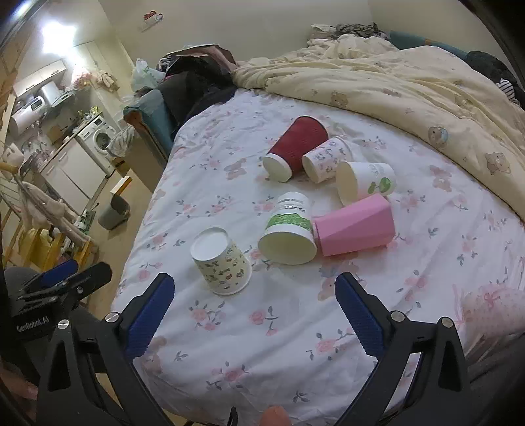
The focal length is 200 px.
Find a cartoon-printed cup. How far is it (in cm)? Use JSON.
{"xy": [223, 265], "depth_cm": 22.9}
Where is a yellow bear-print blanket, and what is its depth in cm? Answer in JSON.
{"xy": [316, 73], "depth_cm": 49.9}
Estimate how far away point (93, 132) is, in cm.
190.7
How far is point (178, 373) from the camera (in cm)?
18.5
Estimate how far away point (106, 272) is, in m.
0.129
